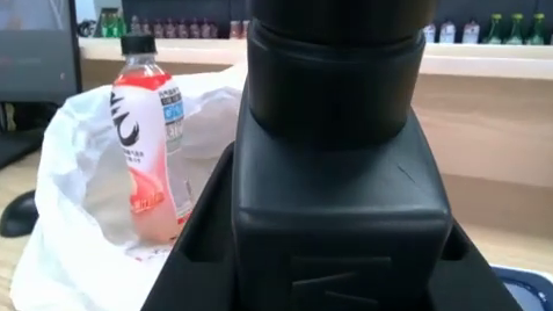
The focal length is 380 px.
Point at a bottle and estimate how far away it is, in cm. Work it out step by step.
Position in the image: (147, 110)
Edges: (121, 144), (182, 133)
Span in the image = √((182 - 121)² + (144 - 133)²) = 62 px
True span ≈ 5.7 cm
Depth = focal length × true span / span in the image = 380 × 5.7 / 62 = 34.9 cm
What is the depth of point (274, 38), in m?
0.063
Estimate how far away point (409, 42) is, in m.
0.063
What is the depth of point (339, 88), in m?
0.063
